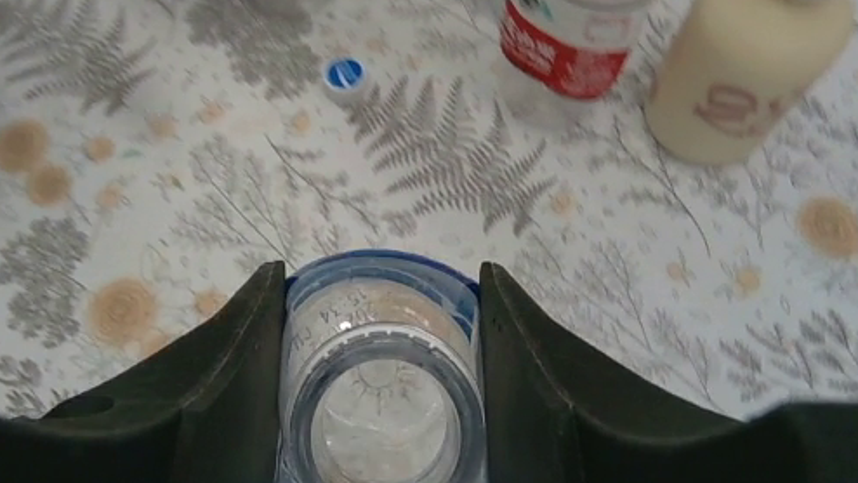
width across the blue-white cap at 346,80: 1.2 inches
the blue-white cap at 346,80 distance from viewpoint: 17.9 inches
